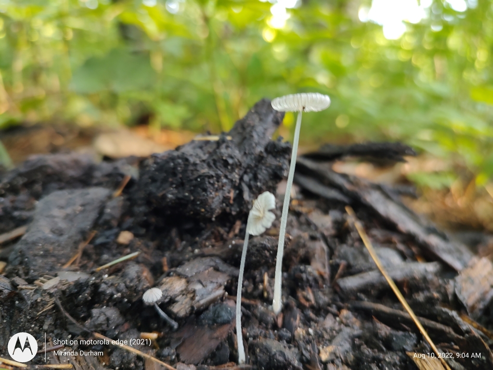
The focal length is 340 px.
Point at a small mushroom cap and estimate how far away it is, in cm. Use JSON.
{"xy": [301, 102], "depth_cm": 7.4}
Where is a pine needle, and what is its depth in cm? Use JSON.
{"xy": [118, 260], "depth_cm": 9.1}
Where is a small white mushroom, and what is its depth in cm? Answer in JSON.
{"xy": [292, 106], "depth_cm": 7.6}
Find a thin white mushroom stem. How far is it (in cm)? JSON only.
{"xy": [284, 220], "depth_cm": 8.0}
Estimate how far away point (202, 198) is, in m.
0.091
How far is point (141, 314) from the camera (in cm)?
8.1
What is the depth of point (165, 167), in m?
0.095
